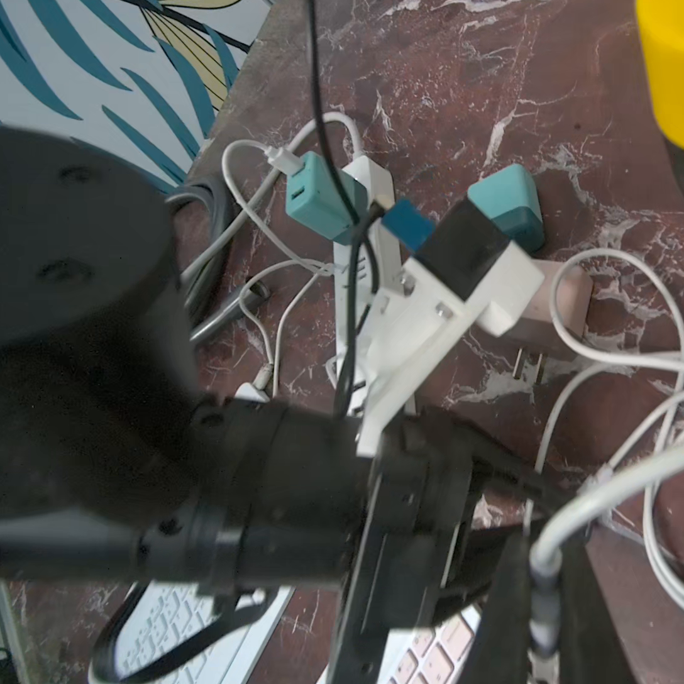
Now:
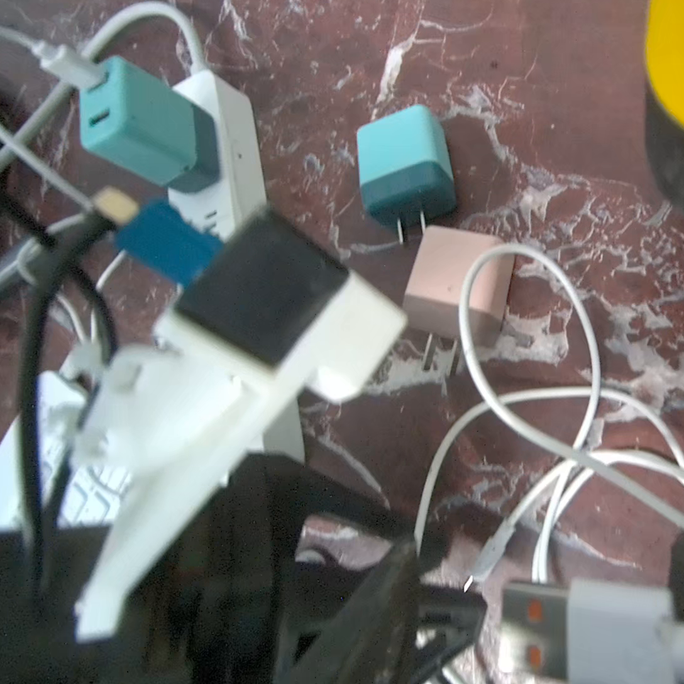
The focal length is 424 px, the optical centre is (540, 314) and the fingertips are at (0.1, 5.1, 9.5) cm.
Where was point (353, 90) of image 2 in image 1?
[466, 159]
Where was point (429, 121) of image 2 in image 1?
[523, 175]
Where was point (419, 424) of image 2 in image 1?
[511, 428]
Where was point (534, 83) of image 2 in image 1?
[611, 137]
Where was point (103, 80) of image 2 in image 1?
[302, 167]
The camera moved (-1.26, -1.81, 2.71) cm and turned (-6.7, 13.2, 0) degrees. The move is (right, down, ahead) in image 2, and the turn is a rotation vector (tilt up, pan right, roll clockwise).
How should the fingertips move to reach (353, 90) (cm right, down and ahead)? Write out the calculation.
Same point in image 1: (466, 159)
Lens distortion: small
With the camera's turn undone = (466, 159) rotated by (6.7, -13.2, 0) degrees = (352, 86)
Parallax in y = 86 − 90 = -4 px, too small to triangulate
Estimated depth ≈ 25.1 cm
Right of the camera ≈ -11.1 cm
Down from the camera ≈ -12.4 cm
From the fingertips = (right, down, depth) − fingertips = (-11.1, -12.4, 25.1) − (0.1, 5.1, 9.5) = (-11.2, -17.5, 15.6) cm
Between the fingers? no
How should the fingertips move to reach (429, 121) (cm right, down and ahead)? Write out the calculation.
Same point in image 1: (523, 175)
Lens distortion: small
With the camera's turn undone = (523, 175) rotated by (6.7, -13.2, 0) degrees = (419, 111)
Parallax in x = 419 − 429 = -10 px
Pixels from centre = 419 − 540 = -121 px
Depth = (focal length × move right − pixels from centre × move ahead) / parallax = (424 × (-1.26) − (-121) × 2.71) / (-10) = (-534.24 − (-327.91)) / (-10) = -206.33 / (-10) = 20.6 cm
Right of the camera ≈ -5.4 cm
Down from the camera ≈ -8.7 cm
From the fingertips = (right, down, depth) − fingertips = (-5.4, -8.7, 20.6) − (0.1, 5.1, 9.5) = (-5.5, -13.8, 11.1) cm
Between the fingers? no
